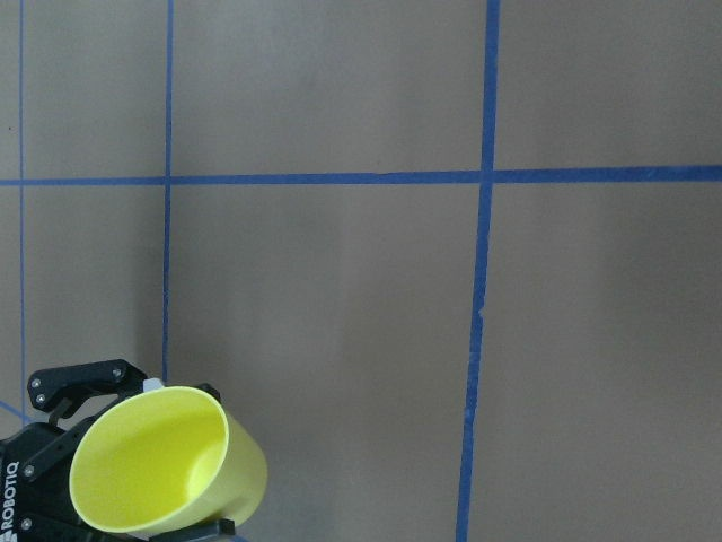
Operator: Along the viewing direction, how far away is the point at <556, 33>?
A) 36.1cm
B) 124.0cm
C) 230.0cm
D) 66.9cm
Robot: A
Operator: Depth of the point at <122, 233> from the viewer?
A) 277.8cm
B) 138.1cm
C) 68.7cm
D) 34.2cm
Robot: C
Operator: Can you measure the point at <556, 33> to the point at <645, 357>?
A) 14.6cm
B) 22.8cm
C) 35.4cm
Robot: B
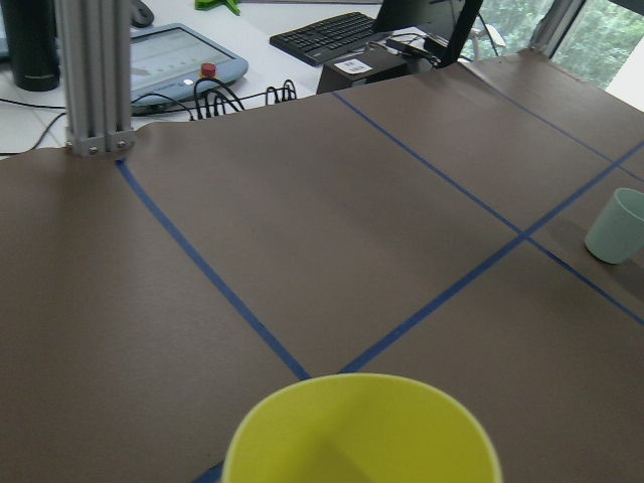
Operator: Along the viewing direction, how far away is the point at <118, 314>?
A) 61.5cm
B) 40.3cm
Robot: B
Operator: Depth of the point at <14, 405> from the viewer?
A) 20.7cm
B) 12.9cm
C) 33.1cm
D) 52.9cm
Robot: C
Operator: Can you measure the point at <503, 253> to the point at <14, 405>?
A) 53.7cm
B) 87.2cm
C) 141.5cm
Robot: A
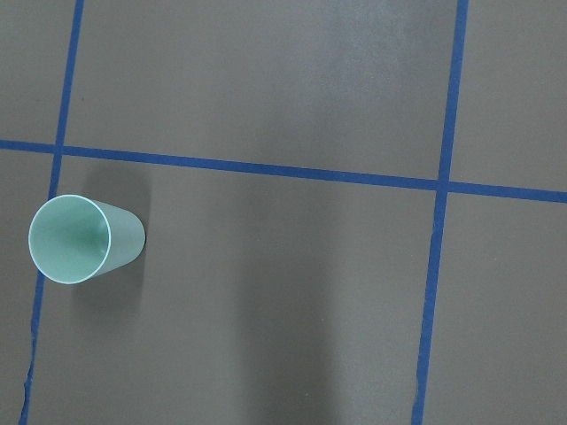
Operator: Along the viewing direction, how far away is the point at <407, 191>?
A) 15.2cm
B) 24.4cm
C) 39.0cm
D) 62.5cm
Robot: C
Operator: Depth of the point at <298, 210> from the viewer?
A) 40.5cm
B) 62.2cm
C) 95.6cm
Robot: A
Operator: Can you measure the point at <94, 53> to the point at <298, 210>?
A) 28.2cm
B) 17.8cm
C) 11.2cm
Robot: A
